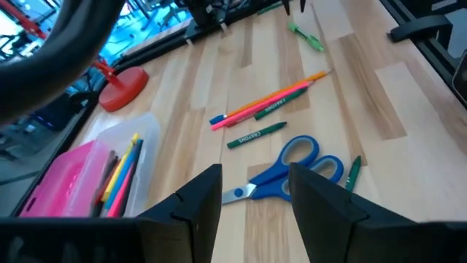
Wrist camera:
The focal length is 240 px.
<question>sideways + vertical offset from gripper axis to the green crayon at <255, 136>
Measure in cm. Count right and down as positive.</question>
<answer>[2, 6]</answer>
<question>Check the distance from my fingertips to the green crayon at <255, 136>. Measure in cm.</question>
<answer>22</answer>
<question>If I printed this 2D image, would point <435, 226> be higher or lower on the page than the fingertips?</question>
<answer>lower</answer>
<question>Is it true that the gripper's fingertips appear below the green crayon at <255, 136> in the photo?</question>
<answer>yes</answer>
